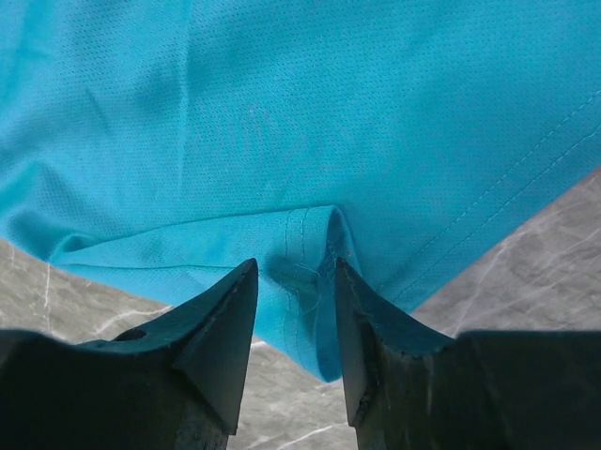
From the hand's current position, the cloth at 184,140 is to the left.
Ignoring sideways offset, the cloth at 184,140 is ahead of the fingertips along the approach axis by 4.2 cm.
